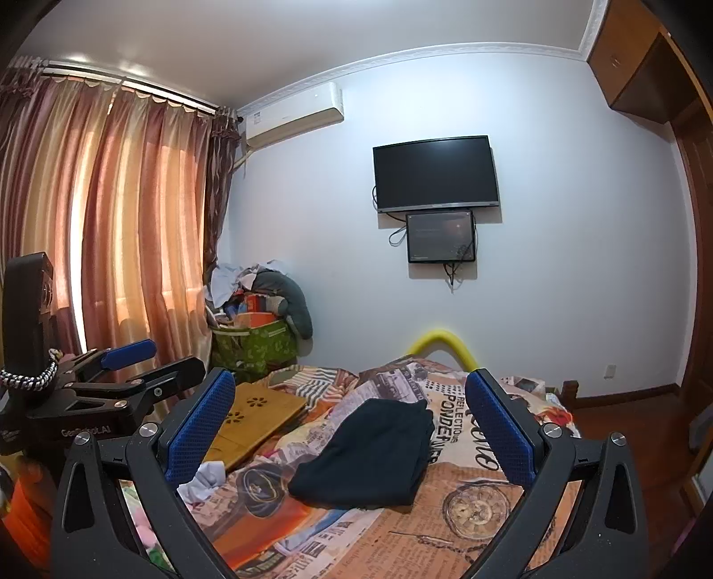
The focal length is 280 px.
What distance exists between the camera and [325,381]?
1162 millimetres

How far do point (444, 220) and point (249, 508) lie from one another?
151.4cm

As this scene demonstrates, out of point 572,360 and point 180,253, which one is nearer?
point 572,360

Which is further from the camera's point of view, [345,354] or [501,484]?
[345,354]

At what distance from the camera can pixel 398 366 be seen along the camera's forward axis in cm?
94.5

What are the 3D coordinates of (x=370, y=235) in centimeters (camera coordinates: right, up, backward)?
(13.8, 37.2, -168.5)

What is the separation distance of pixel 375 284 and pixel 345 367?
1.997 feet

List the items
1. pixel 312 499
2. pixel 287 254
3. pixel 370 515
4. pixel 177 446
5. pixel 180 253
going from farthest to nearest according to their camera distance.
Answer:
pixel 287 254
pixel 180 253
pixel 312 499
pixel 370 515
pixel 177 446

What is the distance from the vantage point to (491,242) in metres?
1.395

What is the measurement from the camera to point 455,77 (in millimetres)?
1298

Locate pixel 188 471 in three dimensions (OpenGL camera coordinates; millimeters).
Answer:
(-57, -63, -71)

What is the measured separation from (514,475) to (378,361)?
173.2 centimetres

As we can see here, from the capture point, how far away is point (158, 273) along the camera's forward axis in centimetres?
143.7

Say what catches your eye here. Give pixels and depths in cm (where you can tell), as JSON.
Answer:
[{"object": "yellow foam tube", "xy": [439, 336], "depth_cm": 156.2}, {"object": "wooden lap tray", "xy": [249, 418], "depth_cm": 80.2}, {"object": "white cloth", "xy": [205, 479]}, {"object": "curtains", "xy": [111, 223]}, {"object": "green basket", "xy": [254, 344], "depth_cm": 158.8}]

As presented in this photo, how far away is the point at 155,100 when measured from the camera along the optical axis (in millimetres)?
1247

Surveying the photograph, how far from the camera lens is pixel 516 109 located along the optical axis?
1.183 meters

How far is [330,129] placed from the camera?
170.2 cm

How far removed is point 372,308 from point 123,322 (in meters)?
1.552
